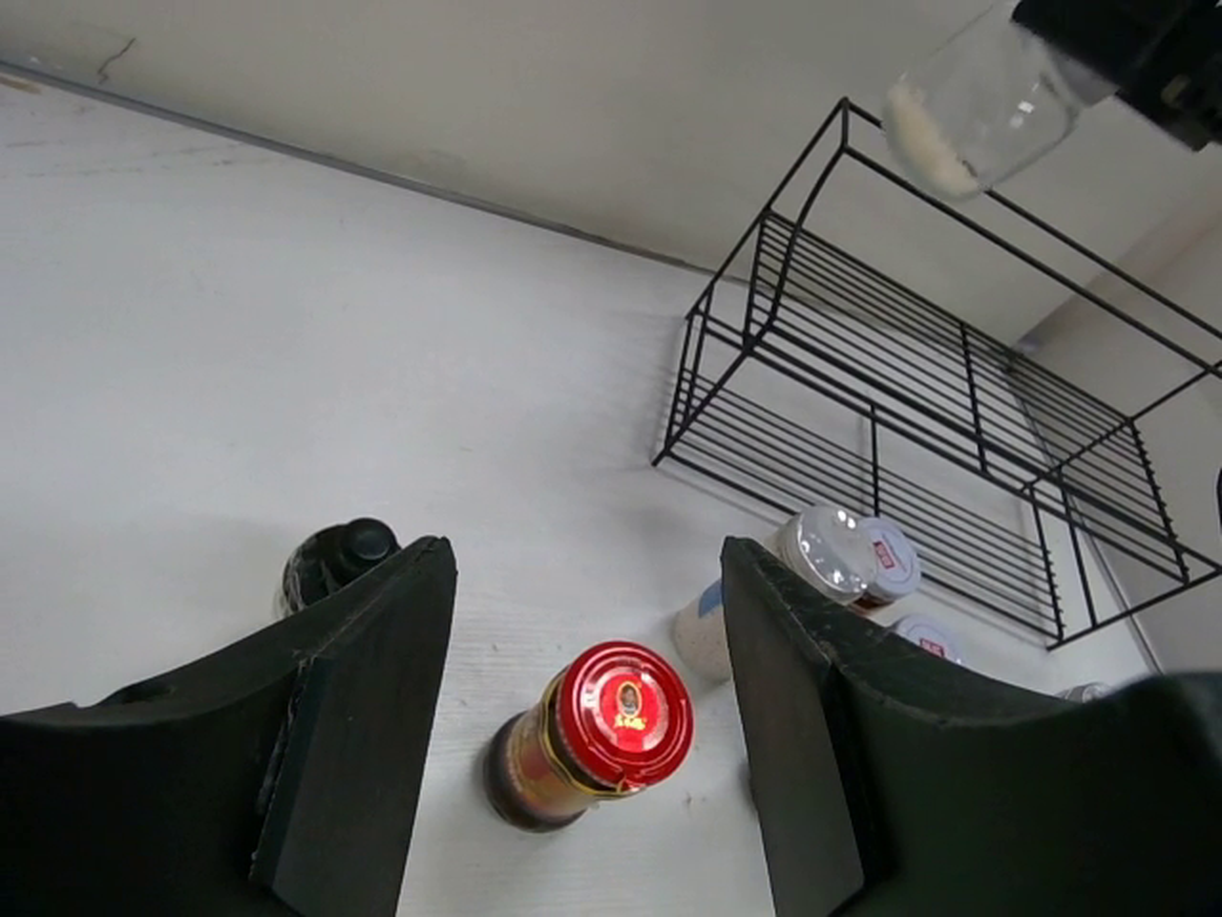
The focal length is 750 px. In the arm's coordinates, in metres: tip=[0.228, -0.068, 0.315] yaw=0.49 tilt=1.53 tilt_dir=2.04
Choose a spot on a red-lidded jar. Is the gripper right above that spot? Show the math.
Red-lidded jar: at (608, 730)
Going straight down, the gripper lands at: (360, 836)
Error right in the picture ~ 0.081 m
Error up in the picture ~ 0.026 m
Picture right, in the arm's axes = (cos(yaw), sin(yaw)) = (cos(0.49), sin(0.49)) = (0.882, 0.471)
Picture up, in the arm's axes = (-sin(yaw), cos(yaw)) = (-0.471, 0.882)
Move = error right * picture right + error up * picture up = 0.081 * (0.882, 0.471) + 0.026 * (-0.471, 0.882) = (0.059, 0.061) m
Target = tip + move = (0.228, -0.068) + (0.059, 0.061) = (0.287, -0.007) m
Distance to move = sqrt(0.059**2 + 0.061**2) = 0.085 m
Lined up (within 0.02 m)? 0.085 >= 0.02, so no
